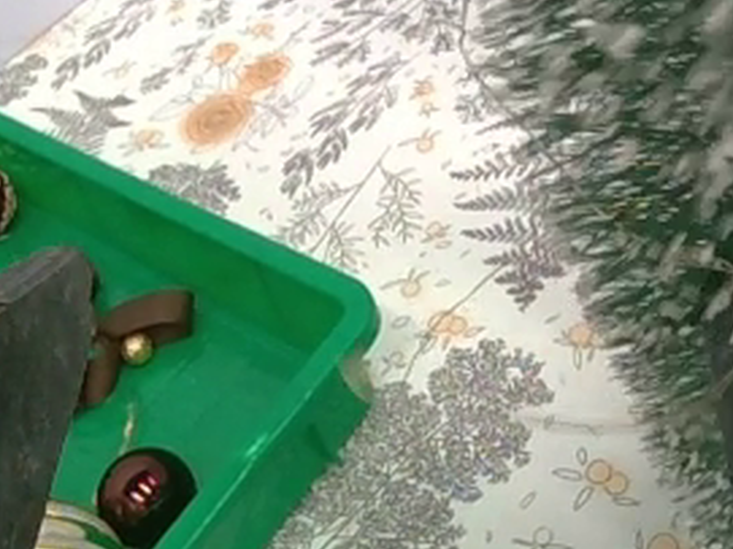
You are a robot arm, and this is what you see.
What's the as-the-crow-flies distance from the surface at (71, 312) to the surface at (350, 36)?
47.2 cm

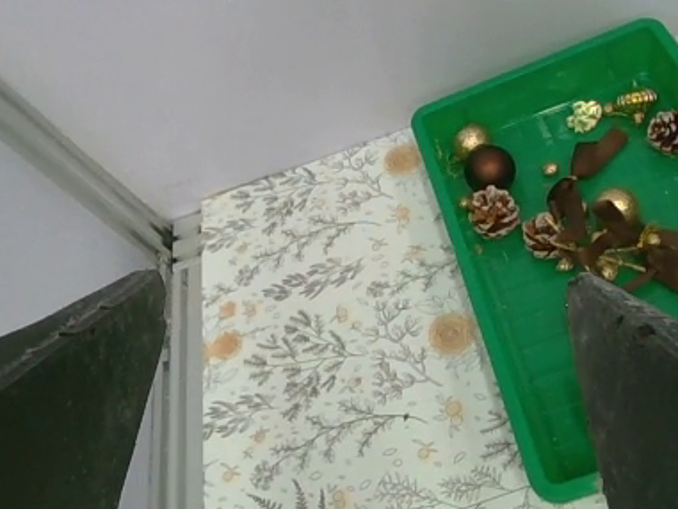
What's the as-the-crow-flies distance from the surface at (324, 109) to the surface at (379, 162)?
8.3 cm

